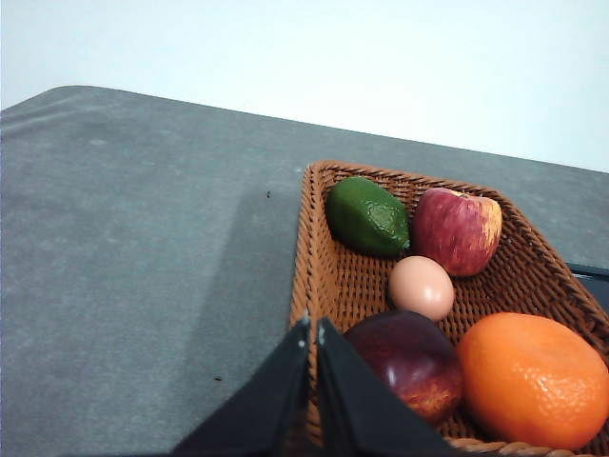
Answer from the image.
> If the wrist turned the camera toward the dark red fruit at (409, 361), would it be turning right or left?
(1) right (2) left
(1) right
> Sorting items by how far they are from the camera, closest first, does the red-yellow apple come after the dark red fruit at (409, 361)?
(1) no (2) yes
(2) yes
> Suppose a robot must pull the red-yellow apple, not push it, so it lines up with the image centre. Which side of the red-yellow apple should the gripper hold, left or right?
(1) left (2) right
(1) left
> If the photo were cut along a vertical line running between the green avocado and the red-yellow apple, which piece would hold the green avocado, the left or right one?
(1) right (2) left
(2) left
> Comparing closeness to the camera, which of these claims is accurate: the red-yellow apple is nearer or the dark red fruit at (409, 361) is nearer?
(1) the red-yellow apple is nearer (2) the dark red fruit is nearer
(2) the dark red fruit is nearer
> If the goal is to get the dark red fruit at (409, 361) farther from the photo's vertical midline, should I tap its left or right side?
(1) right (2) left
(2) left
